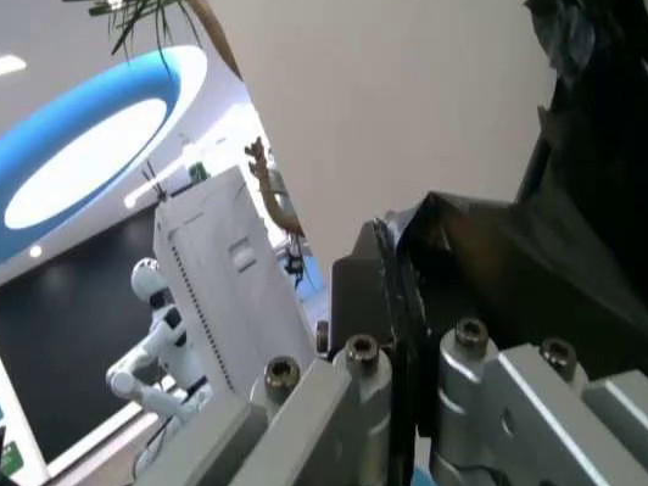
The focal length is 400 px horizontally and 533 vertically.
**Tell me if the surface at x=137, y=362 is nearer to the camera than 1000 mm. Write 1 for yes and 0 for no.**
0

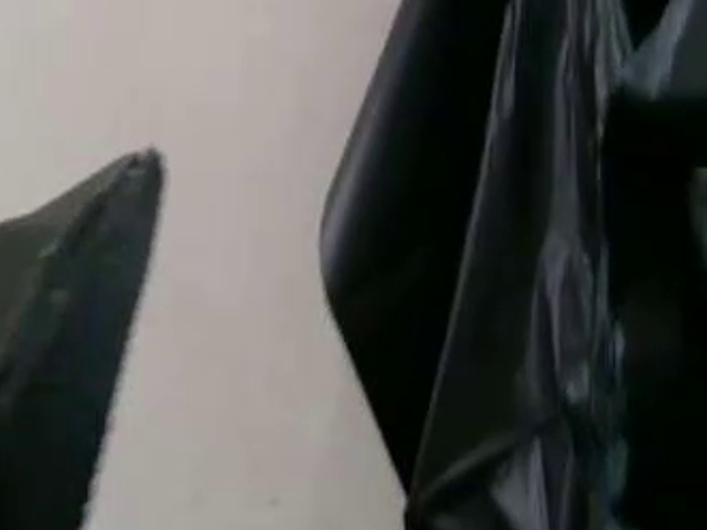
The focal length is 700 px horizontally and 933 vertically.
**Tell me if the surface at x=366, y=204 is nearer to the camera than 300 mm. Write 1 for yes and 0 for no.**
1

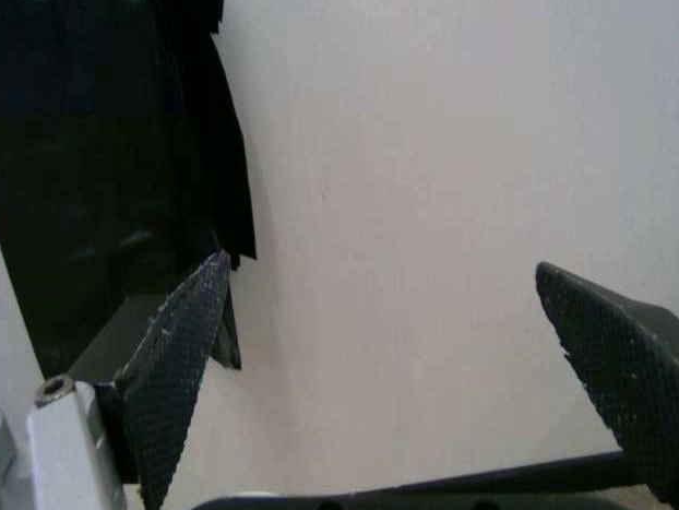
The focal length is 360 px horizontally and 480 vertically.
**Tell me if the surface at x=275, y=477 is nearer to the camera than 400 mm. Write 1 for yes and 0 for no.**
0

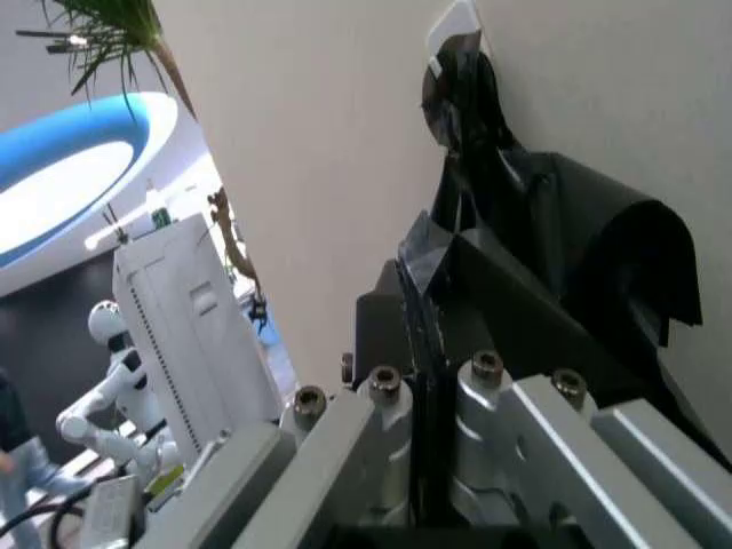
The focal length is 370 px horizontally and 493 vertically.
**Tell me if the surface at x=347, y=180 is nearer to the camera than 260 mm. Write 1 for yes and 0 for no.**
0

